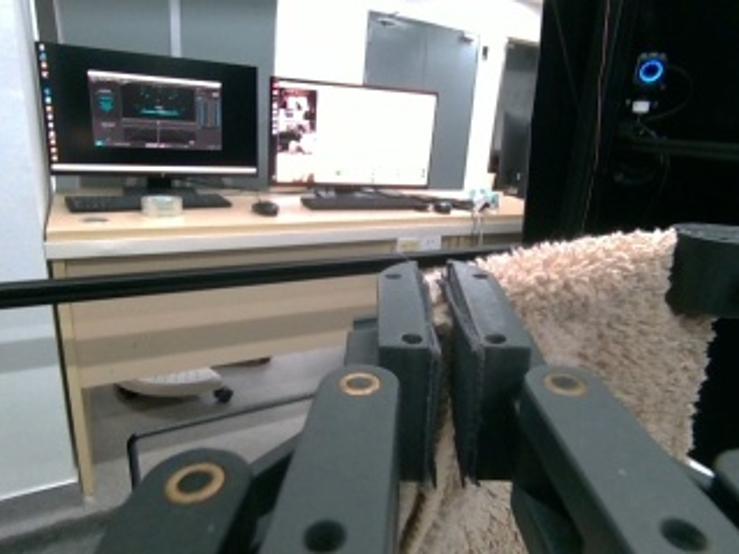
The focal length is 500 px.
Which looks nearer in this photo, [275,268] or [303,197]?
[275,268]

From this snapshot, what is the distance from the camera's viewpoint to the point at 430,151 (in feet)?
6.152

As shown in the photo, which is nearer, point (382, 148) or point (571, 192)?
point (571, 192)

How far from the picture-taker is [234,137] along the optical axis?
1628 mm

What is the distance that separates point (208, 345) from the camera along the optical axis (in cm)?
140.5

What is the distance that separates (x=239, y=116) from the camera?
161.7cm

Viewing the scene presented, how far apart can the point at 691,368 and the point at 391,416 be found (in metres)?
0.143

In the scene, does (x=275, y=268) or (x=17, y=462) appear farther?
(x=17, y=462)

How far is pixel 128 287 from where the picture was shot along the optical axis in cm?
94.2

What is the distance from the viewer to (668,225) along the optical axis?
4.574 feet

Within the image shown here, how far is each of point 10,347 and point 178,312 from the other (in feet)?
1.211

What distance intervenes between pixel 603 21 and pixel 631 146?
340mm

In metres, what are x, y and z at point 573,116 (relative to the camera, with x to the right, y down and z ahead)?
(0.577, -0.453, 1.397)

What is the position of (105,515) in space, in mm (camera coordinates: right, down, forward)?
(-676, 612, 1290)

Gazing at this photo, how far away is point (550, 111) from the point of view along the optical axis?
1.390 meters

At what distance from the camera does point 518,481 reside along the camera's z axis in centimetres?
7.4

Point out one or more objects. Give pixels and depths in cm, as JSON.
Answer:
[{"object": "towel", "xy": [596, 312], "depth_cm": 15.6}]

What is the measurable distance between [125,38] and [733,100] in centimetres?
175.8
